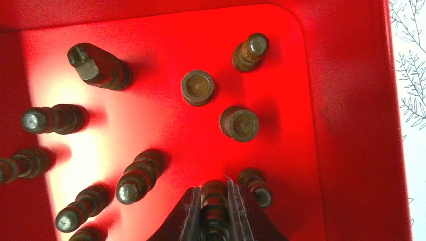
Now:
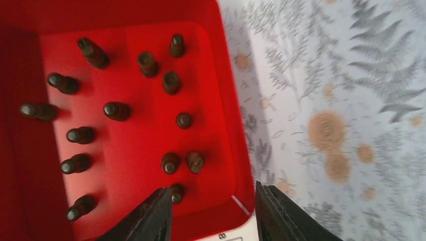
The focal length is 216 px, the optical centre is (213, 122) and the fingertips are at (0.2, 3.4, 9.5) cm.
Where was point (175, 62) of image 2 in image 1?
[241, 79]
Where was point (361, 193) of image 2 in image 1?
out of view
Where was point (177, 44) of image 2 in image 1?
[256, 55]
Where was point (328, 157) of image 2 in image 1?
out of view
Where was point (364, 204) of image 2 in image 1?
out of view
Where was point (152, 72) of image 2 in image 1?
[205, 100]
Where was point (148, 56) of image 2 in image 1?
[203, 80]
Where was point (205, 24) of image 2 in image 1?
[300, 12]
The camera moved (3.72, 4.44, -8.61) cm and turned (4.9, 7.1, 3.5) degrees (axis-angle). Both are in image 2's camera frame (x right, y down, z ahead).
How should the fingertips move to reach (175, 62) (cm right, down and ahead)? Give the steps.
Match in image 1: (241, 79)
Lens distortion: small
Without the rotation = (241, 79) rotated by (-4.9, -7.1, -3.5) degrees = (212, 97)
Parallax in x = 212 − 175 = 37 px
Pixels from centre = 212 − 213 = -1 px
Depth = (focal length × move right − pixels from centre × move ahead) ÷ parallax = (216 × 3.72 − (-1) × (-8.61)) ÷ 37 = (803.52 − 8.61) ÷ 37 = 794.91 ÷ 37 = 21.5 cm
Right of the camera = (x − centre x) × depth ÷ focal length = (175 − 213) × 21.5 ÷ 216 = -3.8 cm
Down from the camera = (y − centre y) × depth ÷ focal length = (62 − 122) × 21.5 ÷ 216 = -6.0 cm
From the fingertips = (right, down, depth) − fingertips = (-3.8, -6.0, 21.5) − (0.2, 3.4, 9.5) = (-4.0, -9.4, 12.0) cm
Between the fingers? no
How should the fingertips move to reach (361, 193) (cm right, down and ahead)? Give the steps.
Match in image 1: out of view, so can't triangulate
Depth ≈ 24.0 cm
Right of the camera ≈ 16.6 cm
Down from the camera ≈ 8.0 cm
From the fingertips = (right, down, depth) − fingertips = (16.6, 8.0, 24.0) − (0.2, 3.4, 9.5) = (16.4, 4.6, 14.5) cm
Between the fingers? no
